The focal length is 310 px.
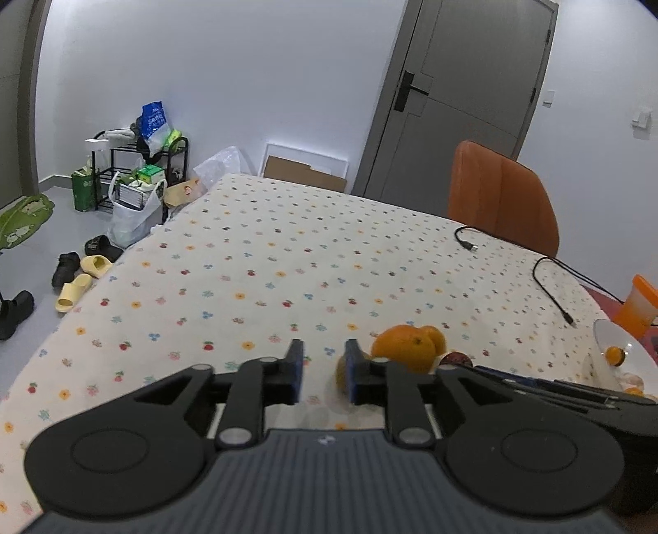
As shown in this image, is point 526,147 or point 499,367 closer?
point 499,367

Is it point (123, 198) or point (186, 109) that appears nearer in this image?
point (123, 198)

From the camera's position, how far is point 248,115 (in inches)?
56.71

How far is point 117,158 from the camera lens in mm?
1533

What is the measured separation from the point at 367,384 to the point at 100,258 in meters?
1.518

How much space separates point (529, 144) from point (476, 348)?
66.65 inches

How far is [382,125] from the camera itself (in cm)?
144.6

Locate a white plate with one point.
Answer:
(609, 335)

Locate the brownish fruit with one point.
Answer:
[340,374]

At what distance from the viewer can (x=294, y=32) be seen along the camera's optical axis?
46.82 inches

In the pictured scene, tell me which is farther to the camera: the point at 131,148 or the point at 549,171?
the point at 131,148

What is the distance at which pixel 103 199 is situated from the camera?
1.565 metres

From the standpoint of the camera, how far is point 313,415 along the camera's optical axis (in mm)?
161

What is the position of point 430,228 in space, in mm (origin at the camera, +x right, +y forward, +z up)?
(160, 452, 72)

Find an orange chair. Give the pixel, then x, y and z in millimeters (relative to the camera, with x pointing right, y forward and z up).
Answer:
(502,197), at (439, 660, 193)

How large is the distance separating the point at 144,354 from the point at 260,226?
0.648ft

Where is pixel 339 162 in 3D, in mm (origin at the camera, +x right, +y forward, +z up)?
(67, 1555, 599)

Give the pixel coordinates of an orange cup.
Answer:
(638, 308)

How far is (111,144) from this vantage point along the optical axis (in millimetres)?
1303

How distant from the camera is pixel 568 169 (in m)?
1.023

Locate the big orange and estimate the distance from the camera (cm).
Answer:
(405, 347), 17.6 cm

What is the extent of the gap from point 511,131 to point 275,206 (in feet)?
5.466
